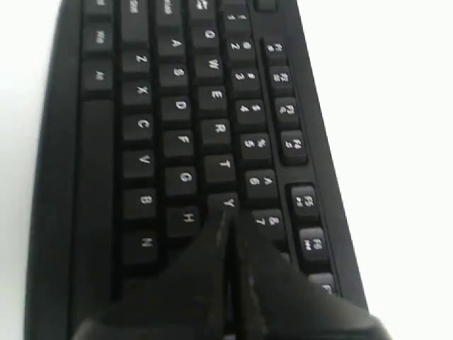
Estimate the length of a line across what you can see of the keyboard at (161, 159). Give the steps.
True span ≈ 14.1 cm
Endpoints: (37, 172), (327, 142)
Apparent span = √((327 - 37)² + (172 - 142)²) = 292 px
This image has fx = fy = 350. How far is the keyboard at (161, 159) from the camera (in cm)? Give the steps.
Depth = focal length · true span / apparent span = 350 · 14.1 / 292 = 16.9 cm
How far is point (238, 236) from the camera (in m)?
0.09
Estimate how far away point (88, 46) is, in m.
0.19
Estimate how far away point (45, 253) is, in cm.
15.2
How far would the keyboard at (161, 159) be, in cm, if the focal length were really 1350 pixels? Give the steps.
Depth = focal length · true span / apparent span = 1350 · 14.1 / 292 = 65.2 cm
